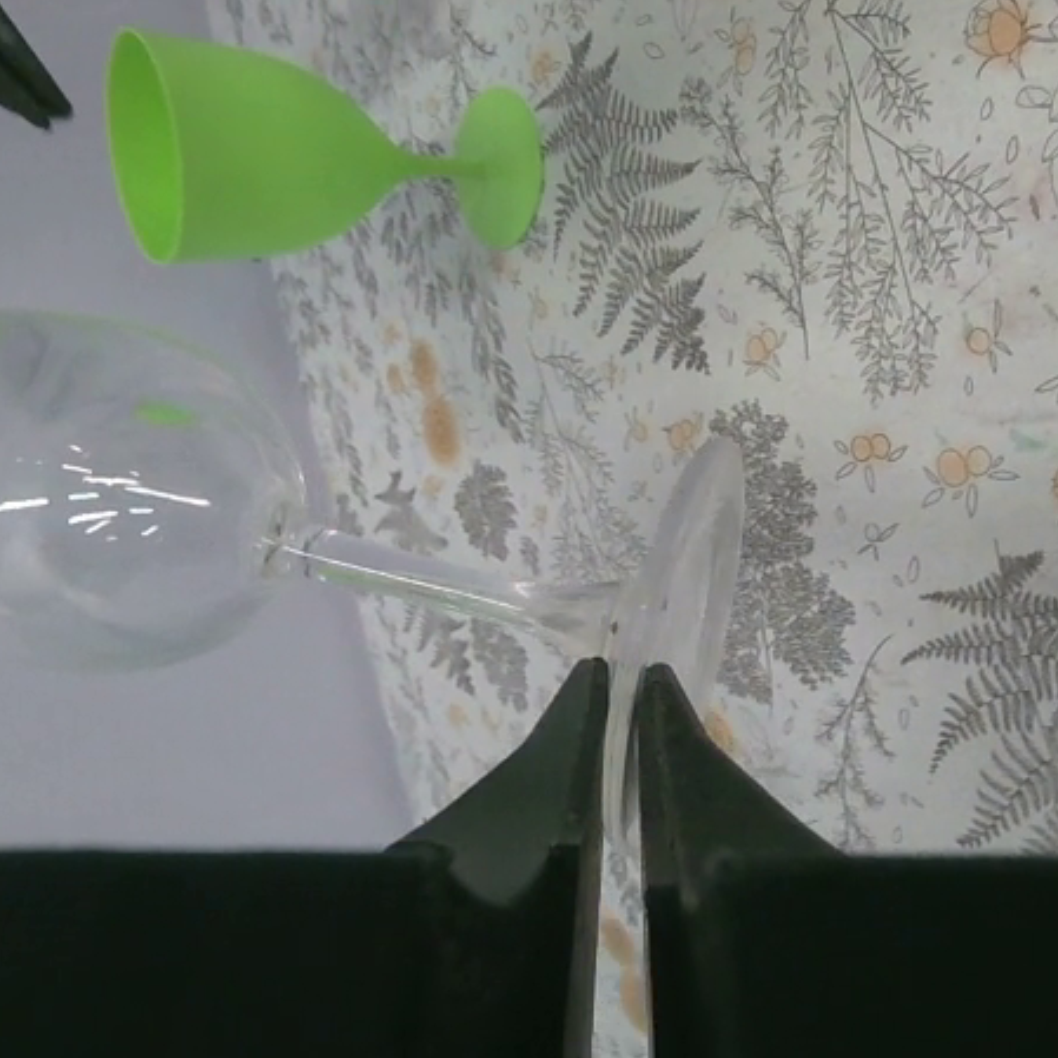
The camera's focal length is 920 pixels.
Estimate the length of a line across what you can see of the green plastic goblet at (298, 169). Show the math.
Physical span ≈ 18.3 cm
Edge pixels: (108, 139), (536, 208)
Span in the image = sqrt((536 - 108)^2 + (208 - 139)^2) = 434 px
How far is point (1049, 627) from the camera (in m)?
0.30
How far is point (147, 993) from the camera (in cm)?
3.1
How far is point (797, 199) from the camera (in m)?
0.34
